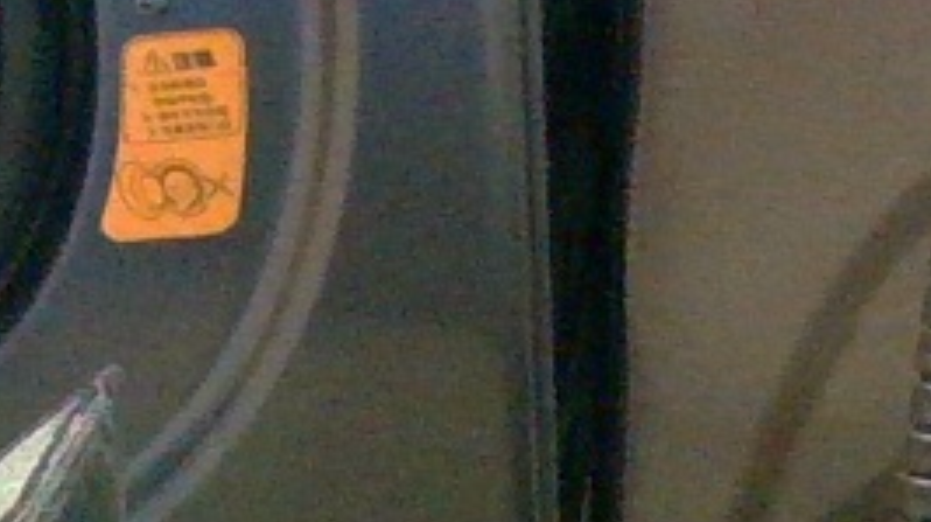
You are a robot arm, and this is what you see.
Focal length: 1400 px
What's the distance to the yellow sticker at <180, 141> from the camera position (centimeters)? 34.6
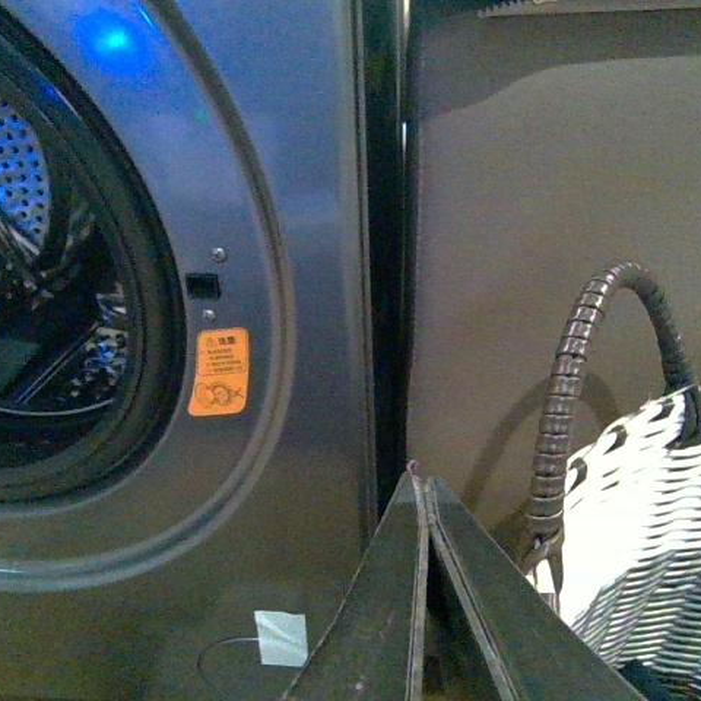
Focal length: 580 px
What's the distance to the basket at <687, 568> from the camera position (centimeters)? 36.8
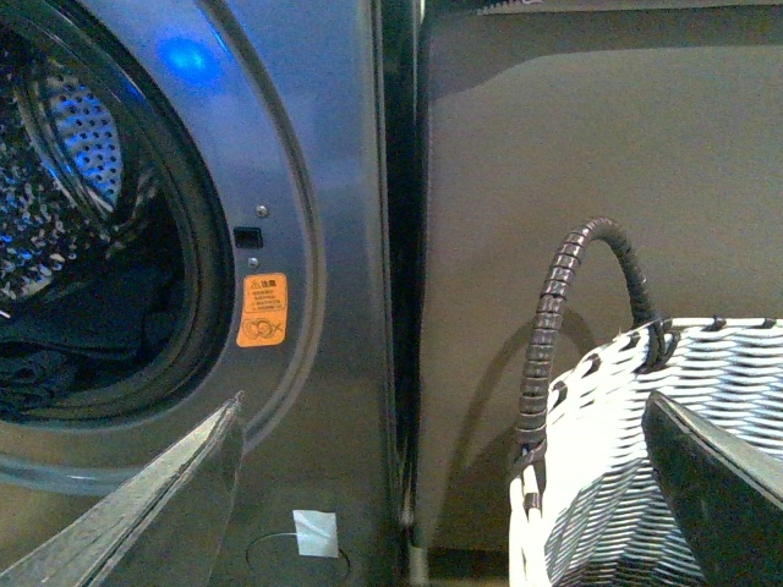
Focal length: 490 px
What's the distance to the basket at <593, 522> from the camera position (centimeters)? 38.4
